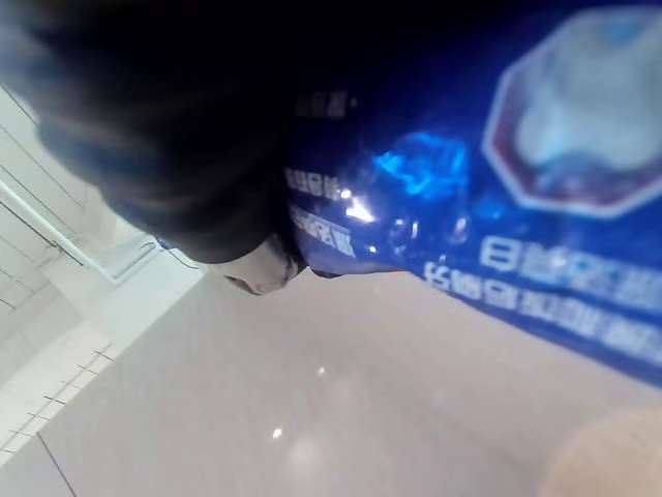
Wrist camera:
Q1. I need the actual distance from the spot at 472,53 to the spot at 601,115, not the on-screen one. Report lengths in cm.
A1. Approx. 1.8 cm.

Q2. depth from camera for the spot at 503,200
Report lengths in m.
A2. Approx. 0.044 m.

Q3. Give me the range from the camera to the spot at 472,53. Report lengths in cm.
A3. Approx. 4.3 cm.

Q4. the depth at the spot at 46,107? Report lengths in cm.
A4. Approx. 4.7 cm.

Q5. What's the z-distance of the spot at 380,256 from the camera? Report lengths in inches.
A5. Approx. 2.4 in.

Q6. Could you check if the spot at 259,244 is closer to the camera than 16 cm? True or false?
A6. True.

